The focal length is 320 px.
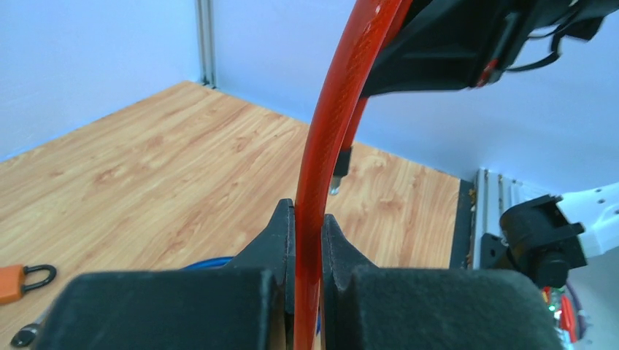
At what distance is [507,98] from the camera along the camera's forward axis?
1.972 feet

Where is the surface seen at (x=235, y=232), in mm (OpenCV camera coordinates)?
(-117, 81, 465)

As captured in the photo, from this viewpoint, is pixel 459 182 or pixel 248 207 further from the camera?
pixel 459 182

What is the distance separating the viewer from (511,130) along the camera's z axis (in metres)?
0.628

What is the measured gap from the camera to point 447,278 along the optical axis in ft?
0.113

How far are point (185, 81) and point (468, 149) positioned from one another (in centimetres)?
70.7

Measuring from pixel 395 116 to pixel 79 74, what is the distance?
2.073ft

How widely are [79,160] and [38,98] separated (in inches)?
4.78

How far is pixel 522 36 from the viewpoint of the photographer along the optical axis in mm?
186

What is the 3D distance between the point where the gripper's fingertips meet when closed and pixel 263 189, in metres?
0.406

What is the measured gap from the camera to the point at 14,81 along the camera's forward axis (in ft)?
1.592

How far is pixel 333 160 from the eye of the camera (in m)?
0.108

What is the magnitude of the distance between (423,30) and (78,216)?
0.501 metres

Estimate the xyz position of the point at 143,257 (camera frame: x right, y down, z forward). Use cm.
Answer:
(-22.7, 10.4, 41.3)

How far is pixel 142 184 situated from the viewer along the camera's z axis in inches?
20.13

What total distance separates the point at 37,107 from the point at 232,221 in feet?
1.281

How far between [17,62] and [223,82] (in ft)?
1.472

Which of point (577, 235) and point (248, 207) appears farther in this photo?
point (248, 207)

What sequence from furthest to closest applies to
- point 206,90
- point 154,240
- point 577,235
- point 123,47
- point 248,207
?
point 206,90 > point 123,47 > point 248,207 > point 154,240 > point 577,235

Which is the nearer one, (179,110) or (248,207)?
(248,207)

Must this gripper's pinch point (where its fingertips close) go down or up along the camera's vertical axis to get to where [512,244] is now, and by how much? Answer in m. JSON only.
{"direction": "down", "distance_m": 0.064}

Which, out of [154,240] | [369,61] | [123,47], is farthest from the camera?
[123,47]

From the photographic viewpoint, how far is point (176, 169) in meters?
0.550

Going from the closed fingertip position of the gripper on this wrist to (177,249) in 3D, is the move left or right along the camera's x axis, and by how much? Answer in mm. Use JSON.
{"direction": "left", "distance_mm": 187}

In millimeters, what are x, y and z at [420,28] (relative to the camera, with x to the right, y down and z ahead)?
(61, -87, 182)

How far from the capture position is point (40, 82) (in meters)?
0.516

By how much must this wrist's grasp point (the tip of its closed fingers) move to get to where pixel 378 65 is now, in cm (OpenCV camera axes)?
(3.9, -8.8, 4.3)
